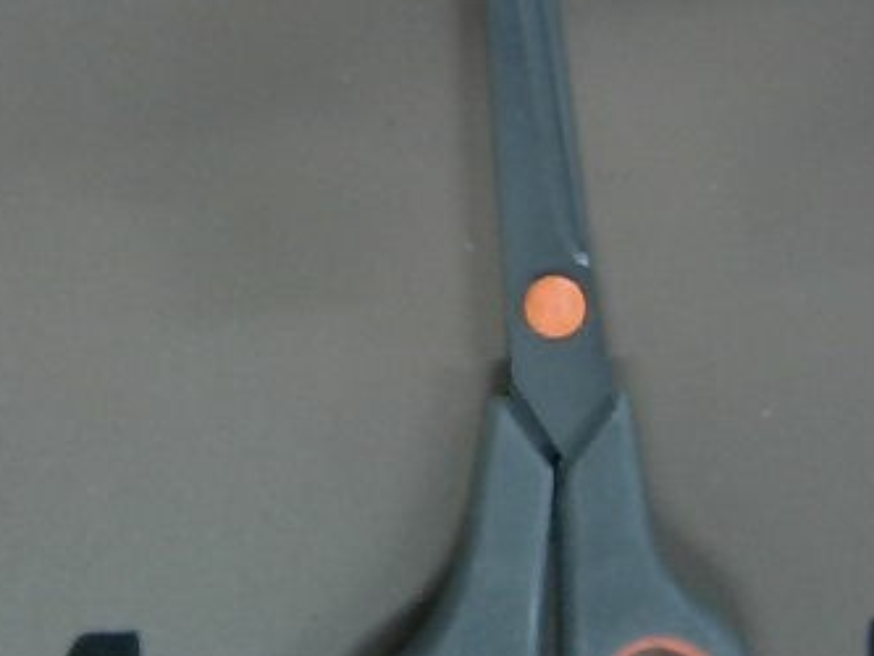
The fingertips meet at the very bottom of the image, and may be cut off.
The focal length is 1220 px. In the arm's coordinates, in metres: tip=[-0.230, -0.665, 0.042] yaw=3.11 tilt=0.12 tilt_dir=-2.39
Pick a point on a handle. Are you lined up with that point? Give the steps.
Handle: at (473, 654)
Spot straight below the gripper: (460, 558)
Gap right in the picture ≈ 0.003 m
Gap up in the picture ≈ -0.016 m
Picture right, in the arm's axes = (cos(yaw), sin(yaw)) = (cos(3.11), sin(3.11)) = (-1.000, 0.032)
Picture up, in the arm's axes = (-sin(yaw), cos(yaw)) = (-0.032, -1.000)
Move = gap right × picture right + gap up × picture up = 0.003 × (-1.000, 0.032) + (-0.016) × (-0.032, -1.000) = (-0.002, 0.016) m
Goal = tip + move = (-0.230, -0.665) + (-0.002, 0.016) = (-0.232, -0.649) m
Length of the move = √((-0.002)² + 0.016²) = 0.016 m
Lined up (within 0.02 m)? 0.016 < 0.02, so yes
